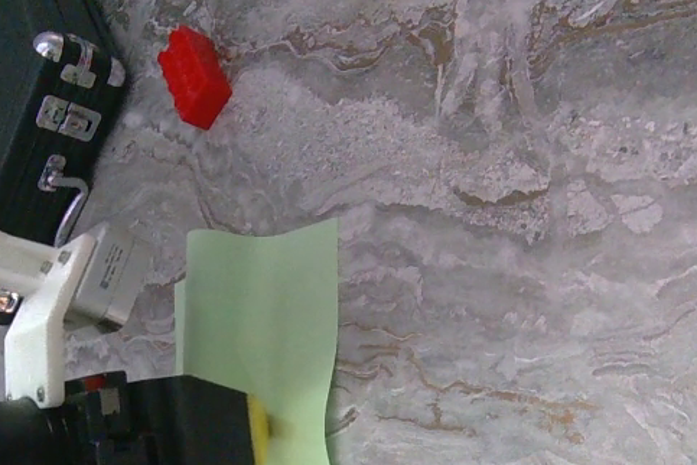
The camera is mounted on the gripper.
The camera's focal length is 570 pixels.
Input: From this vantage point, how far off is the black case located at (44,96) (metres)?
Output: 0.415 m
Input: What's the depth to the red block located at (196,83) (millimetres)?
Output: 340 mm
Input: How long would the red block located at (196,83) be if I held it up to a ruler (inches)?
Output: 2.6 in
